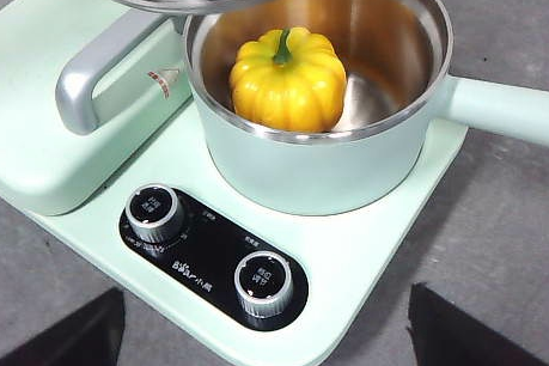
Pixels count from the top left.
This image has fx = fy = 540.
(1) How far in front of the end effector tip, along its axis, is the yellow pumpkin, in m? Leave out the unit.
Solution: 0.241
